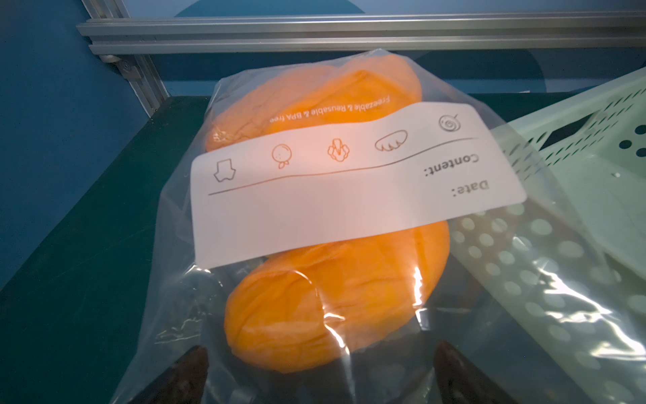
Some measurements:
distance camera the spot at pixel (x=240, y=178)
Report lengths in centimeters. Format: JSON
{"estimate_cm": 9.8}
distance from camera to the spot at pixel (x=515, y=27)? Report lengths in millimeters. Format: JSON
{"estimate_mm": 288}
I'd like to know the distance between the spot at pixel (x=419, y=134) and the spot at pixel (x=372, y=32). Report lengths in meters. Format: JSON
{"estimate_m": 0.269}
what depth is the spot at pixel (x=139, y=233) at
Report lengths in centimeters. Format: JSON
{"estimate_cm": 20.7}
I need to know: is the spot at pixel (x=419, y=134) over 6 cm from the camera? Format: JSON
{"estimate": true}
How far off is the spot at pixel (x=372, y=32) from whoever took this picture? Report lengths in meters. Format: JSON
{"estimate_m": 0.296}
